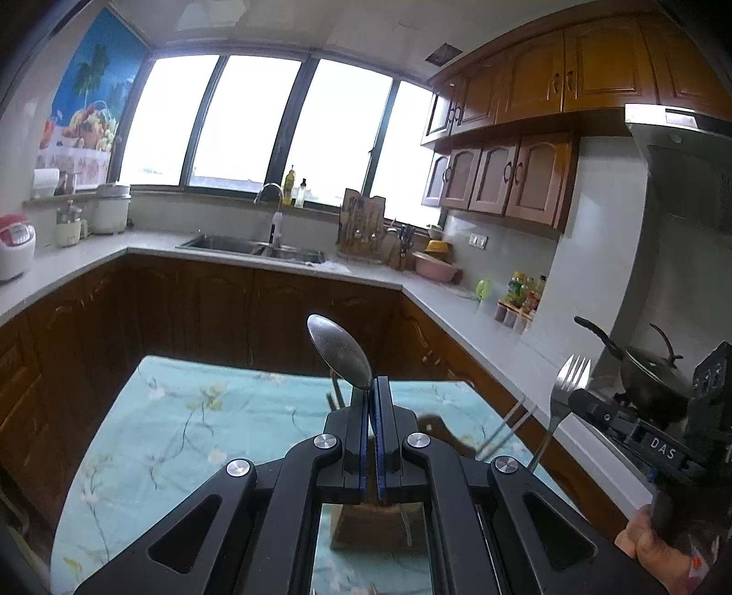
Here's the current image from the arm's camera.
> I need the depth offset of point <226, 308> relative to point <252, 418>, please.
[A] 1.29 metres [B] 2.19 metres [C] 0.76 metres
[C] 0.76 metres
> What's the camera depth reading for point <314, 194>?
[A] 0.77 metres [B] 0.36 metres [C] 1.64 metres [D] 0.17 metres
[C] 1.64 metres
> distance from camera to point <210, 123>?
[A] 0.94 metres [B] 1.36 metres
[B] 1.36 metres
> Can you tell how far point <354, 222> is from the camera?
[A] 3.02 metres [B] 5.79 metres [C] 1.57 metres [D] 0.82 metres
[C] 1.57 metres
> how far is it point <226, 308> to point <397, 193>
[A] 1.22 metres [B] 2.61 metres
[A] 1.22 metres
> Quick sanity check: point <397, 193> more than 1 metre out from the camera?
[A] Yes [B] No
[A] Yes
> Find the depth of point <217, 279>.
[A] 4.25 metres [B] 0.53 metres [C] 1.06 metres [D] 2.12 metres
[C] 1.06 metres
